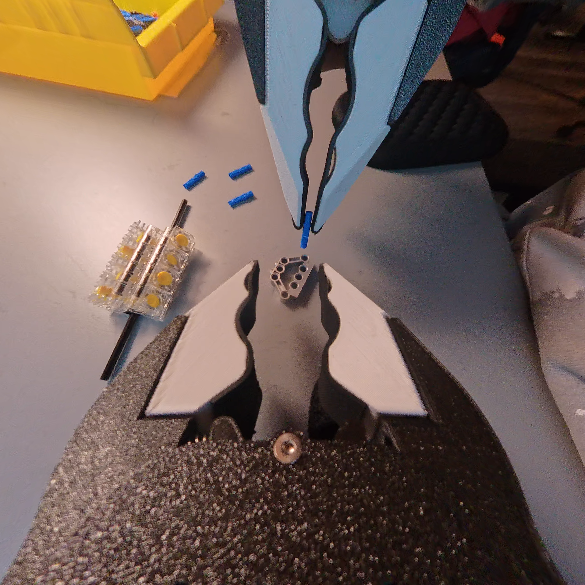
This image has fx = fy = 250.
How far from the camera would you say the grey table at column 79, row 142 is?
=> 24.8 cm, roughly.
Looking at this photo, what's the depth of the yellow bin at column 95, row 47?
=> Somewhere near 23.8 cm.
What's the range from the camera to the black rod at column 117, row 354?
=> That's 15.8 cm.
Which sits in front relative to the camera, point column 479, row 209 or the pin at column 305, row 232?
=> the pin at column 305, row 232
